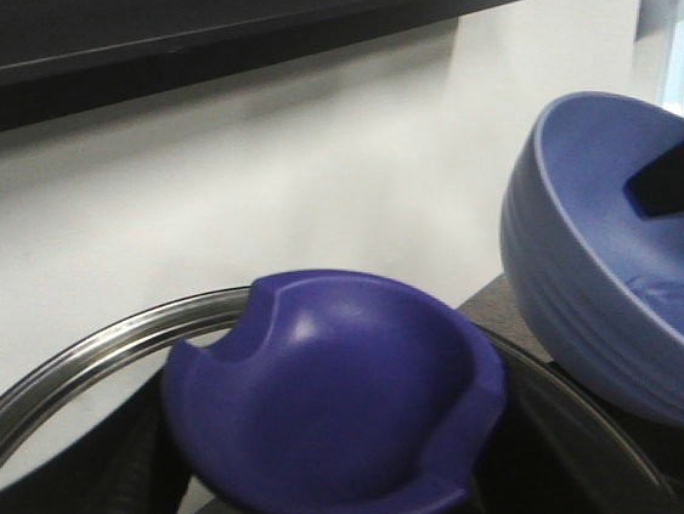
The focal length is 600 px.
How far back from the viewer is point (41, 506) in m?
0.071

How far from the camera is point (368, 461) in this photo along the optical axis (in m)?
0.097

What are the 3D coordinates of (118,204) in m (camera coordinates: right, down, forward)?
(-0.120, -0.028, 0.321)

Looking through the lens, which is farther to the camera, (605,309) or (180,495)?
(605,309)

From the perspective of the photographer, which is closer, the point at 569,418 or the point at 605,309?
the point at 569,418

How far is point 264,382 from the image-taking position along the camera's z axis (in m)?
0.105

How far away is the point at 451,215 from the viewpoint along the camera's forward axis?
0.559m

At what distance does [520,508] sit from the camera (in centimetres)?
10.1

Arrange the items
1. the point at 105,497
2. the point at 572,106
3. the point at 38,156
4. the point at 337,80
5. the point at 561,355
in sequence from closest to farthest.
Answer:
the point at 105,497 < the point at 561,355 < the point at 572,106 < the point at 38,156 < the point at 337,80

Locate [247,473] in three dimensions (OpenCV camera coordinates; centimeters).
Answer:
(-1.4, 3.2, 9.0)

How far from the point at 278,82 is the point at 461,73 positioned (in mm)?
198

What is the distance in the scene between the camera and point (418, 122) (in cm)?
48.3

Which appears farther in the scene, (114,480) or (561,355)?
(561,355)

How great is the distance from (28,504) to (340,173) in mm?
379

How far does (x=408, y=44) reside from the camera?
1.466 feet

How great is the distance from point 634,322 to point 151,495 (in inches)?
6.10

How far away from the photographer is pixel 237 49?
26.6cm

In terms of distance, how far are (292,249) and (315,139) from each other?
7.9cm

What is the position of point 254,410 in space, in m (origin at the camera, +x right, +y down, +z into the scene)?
(-0.015, 0.025, 0.101)

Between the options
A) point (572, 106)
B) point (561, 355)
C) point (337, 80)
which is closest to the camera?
point (561, 355)

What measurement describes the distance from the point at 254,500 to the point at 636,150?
26.9 centimetres

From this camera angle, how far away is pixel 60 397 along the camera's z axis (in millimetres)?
164

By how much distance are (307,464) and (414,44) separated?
0.409m
